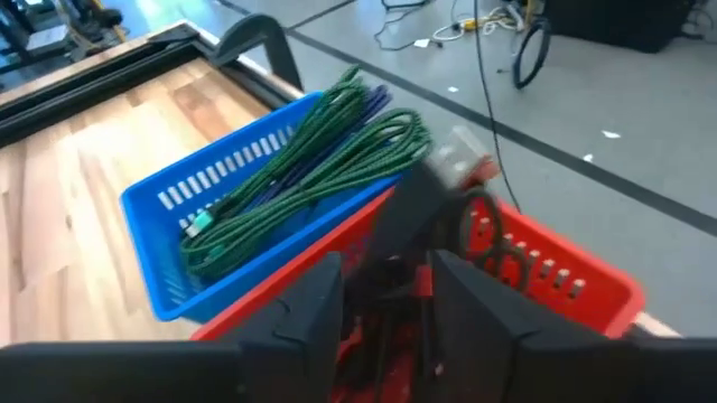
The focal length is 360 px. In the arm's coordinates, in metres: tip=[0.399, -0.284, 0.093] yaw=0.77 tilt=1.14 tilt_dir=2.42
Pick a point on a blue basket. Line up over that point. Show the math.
Blue basket: pixel (165, 199)
Where the gripper would land: (407, 356)
Gap right in the picture ~ -0.148 m
Gap up in the picture ~ 0.106 m
Picture right, in the arm's axes = (cos(yaw), sin(yaw)) = (cos(0.77), sin(0.77)) = (0.718, 0.696)
Picture up, in the arm's axes = (-sin(yaw), cos(yaw)) = (-0.696, 0.718)
Move = gap right * picture right + gap up * picture up = -0.148 * (0.718, 0.696) + 0.106 * (-0.696, 0.718) = (-0.180, -0.027) m
Target = tip + move = (0.399, -0.284) + (-0.180, -0.027) = (0.219, -0.311) m
Length of the move = sqrt((-0.180)**2 + (-0.027)**2) = 0.182 m
Lined up before the move (within 0.02 m)? 0.182 >= 0.02, so no
